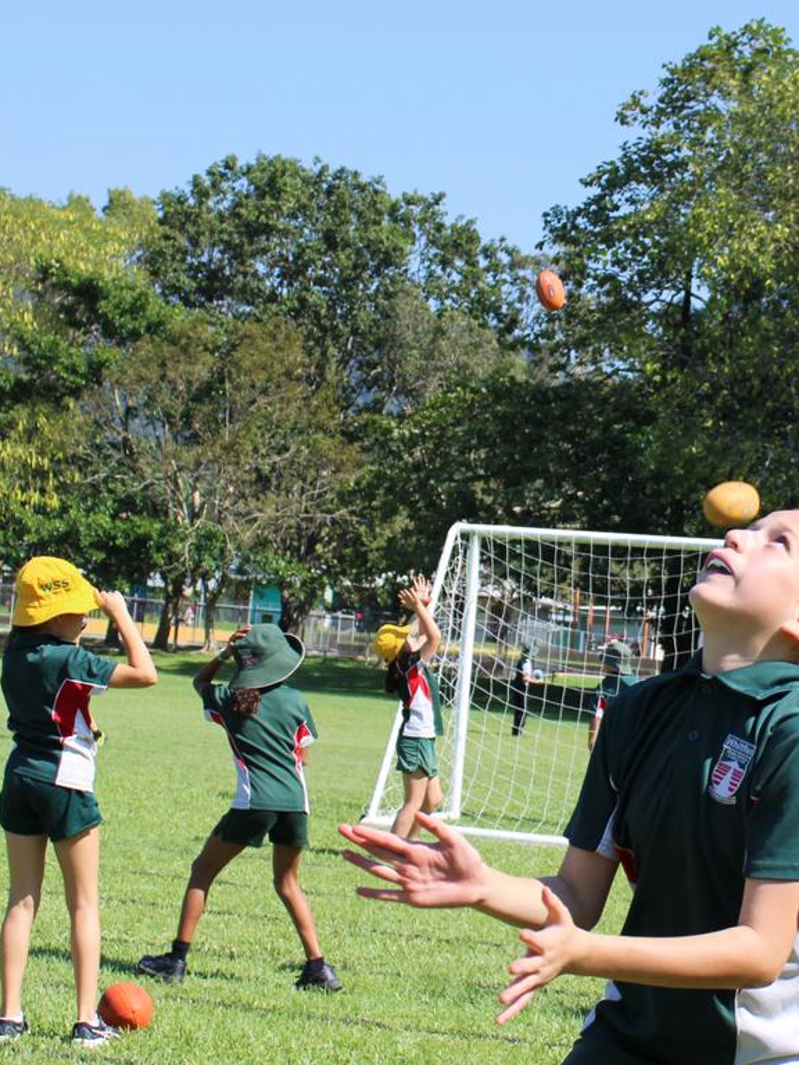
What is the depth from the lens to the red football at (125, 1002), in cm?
596.1
